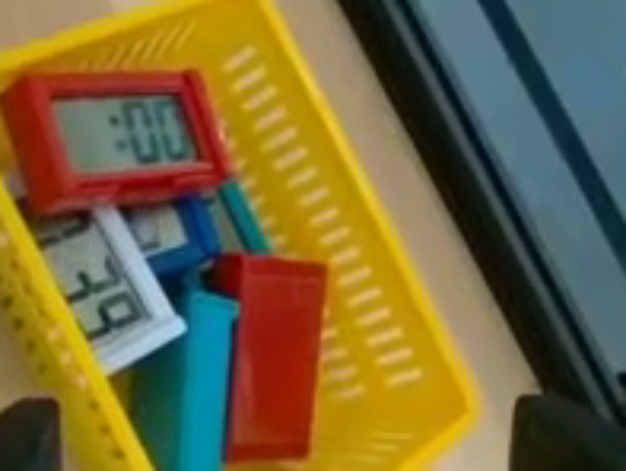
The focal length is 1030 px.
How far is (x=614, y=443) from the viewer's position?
3.73 inches

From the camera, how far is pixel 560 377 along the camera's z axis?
41.9 cm

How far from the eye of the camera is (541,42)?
195.0cm

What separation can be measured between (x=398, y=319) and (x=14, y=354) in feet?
0.387

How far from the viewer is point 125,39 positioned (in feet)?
0.942

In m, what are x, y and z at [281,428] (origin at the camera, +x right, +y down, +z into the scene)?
(-0.011, 0.059, 0.317)

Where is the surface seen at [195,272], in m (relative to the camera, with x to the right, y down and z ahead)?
(-0.037, 0.011, 0.320)

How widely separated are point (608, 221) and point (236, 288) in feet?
5.570

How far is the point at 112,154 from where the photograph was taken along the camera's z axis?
27.5 cm

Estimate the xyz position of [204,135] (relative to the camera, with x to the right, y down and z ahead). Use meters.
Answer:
(-0.032, -0.029, 0.298)

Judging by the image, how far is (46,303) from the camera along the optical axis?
0.812ft

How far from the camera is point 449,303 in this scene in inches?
16.07

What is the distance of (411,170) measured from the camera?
417 millimetres

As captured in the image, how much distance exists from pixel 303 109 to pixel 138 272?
3.00 inches

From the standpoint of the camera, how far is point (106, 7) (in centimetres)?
35.1

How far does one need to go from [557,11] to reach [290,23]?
1710mm

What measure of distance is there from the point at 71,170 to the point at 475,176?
195mm
